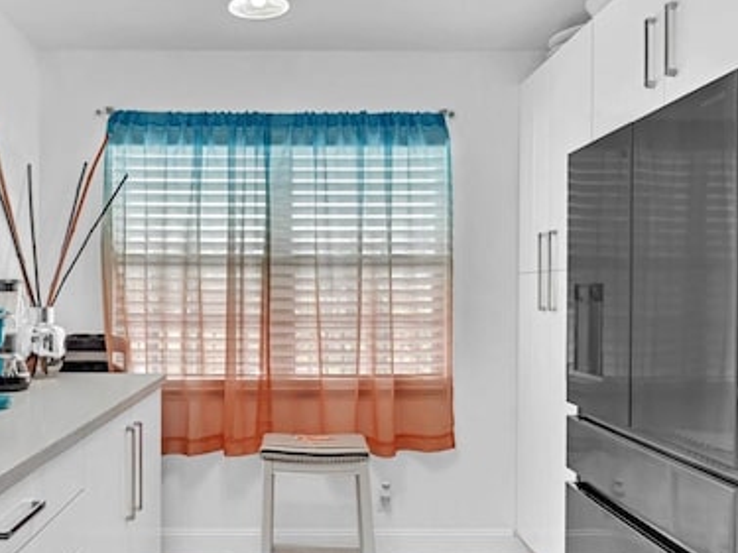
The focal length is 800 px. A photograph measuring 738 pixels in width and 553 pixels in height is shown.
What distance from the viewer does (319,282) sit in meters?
3.54

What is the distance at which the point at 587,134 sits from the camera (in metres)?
2.81

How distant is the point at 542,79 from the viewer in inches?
130

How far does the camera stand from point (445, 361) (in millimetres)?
3593

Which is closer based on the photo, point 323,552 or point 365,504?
point 365,504

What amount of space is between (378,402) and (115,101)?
1804mm

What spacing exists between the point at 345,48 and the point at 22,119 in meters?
1.43

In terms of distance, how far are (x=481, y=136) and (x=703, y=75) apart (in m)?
1.69

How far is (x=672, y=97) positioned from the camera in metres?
2.22

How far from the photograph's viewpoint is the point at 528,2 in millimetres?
3124

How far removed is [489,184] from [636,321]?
5.41ft

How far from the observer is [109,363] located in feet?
10.6

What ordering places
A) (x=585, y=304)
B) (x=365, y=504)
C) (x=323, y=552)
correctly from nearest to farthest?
1. (x=585, y=304)
2. (x=365, y=504)
3. (x=323, y=552)

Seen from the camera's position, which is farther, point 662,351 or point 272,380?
point 272,380

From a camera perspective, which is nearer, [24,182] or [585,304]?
[585,304]

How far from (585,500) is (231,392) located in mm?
1613

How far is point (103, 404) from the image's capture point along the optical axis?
7.73 ft

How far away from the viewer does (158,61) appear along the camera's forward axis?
3.59m

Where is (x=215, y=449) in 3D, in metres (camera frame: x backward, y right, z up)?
(-3.48, -0.69, -0.77)

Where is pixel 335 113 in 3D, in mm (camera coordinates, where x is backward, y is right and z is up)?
(-3622, -156, 731)

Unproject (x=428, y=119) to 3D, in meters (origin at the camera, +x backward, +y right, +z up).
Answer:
(-3.62, 0.25, 0.70)

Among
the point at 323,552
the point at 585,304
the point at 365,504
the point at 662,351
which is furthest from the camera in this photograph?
the point at 323,552

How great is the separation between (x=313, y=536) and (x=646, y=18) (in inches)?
98.1
